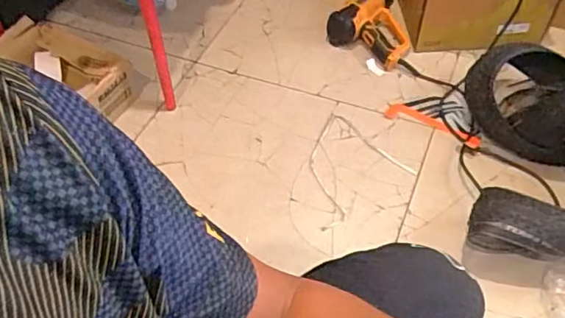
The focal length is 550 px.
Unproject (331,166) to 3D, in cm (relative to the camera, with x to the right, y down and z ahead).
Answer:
(10.3, 1.6, 115.2)

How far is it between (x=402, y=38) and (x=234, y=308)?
1.15m

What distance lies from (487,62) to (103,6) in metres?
0.99

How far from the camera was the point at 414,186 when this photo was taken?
1.11 meters

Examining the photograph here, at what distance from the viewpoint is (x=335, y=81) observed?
4.326 feet

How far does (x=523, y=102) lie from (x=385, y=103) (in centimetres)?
29.2

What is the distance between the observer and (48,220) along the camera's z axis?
0.792 ft

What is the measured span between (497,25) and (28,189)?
4.246 feet

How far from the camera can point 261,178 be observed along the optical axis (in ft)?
3.75

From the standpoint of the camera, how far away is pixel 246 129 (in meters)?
1.23

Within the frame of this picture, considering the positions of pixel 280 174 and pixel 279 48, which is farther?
pixel 279 48

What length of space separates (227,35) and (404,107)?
0.50 metres

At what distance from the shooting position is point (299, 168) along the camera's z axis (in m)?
1.15

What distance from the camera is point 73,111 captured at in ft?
0.87

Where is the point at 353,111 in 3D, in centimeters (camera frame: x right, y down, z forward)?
(16.2, -10.8, 125.7)

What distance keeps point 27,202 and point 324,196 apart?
896 mm

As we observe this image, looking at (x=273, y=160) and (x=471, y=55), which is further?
(x=471, y=55)

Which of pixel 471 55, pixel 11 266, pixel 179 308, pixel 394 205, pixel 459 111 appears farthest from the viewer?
pixel 471 55

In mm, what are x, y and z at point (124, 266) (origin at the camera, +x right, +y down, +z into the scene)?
(-77, 52, 267)

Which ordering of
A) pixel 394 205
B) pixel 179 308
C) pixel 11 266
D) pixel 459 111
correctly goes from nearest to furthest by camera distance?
pixel 11 266, pixel 179 308, pixel 394 205, pixel 459 111

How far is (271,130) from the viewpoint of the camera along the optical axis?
4.021ft

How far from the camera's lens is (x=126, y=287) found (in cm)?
27.3
